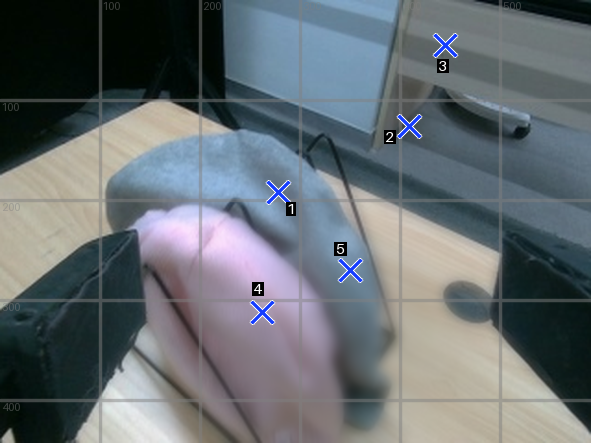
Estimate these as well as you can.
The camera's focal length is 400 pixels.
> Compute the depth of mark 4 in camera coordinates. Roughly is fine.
Around 19 centimetres.
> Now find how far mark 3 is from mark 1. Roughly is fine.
Around 123 centimetres.
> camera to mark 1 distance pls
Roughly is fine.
Around 24 centimetres.
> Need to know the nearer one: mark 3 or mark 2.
Mark 3.
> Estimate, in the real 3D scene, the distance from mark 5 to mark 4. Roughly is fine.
Around 6 centimetres.
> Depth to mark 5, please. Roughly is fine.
Around 22 centimetres.
